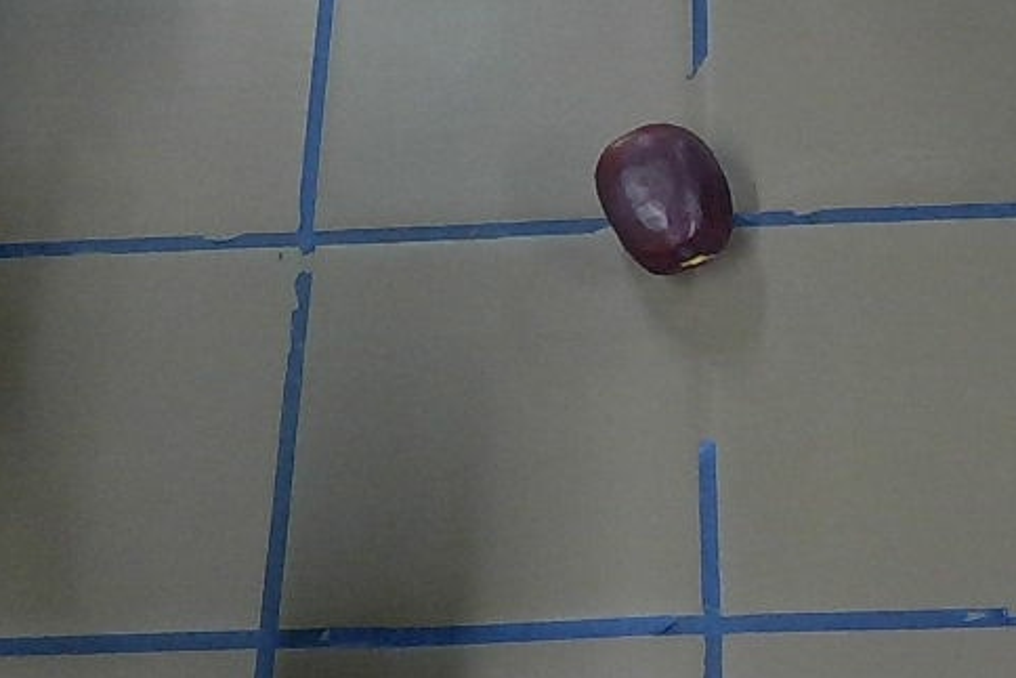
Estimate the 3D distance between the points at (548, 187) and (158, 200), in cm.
24.2
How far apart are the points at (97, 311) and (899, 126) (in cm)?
49.8
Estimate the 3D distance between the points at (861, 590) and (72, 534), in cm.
44.3
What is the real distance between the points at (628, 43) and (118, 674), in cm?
47.7
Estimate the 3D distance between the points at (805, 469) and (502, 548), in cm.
17.3
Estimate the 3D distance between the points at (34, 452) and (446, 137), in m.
0.301
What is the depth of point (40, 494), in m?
0.835
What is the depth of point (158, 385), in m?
0.862
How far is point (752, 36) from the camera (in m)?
0.938
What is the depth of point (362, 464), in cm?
83.4
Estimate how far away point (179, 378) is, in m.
0.863
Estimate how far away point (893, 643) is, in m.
0.776
